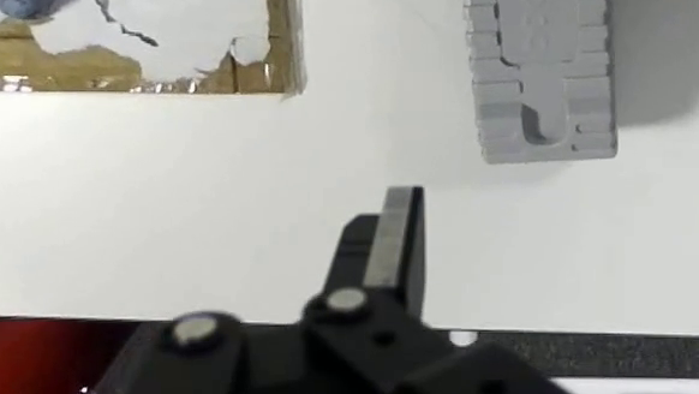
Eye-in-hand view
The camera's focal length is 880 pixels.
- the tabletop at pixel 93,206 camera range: 437 mm.
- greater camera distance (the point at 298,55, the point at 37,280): The point at 37,280.
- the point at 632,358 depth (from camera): 1265 mm.
